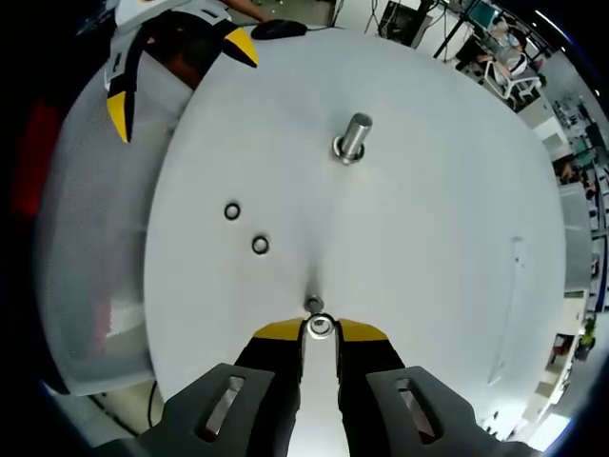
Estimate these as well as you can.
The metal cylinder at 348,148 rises 6.5 centimetres from the work surface.
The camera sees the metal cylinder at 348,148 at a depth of 18.7 centimetres.
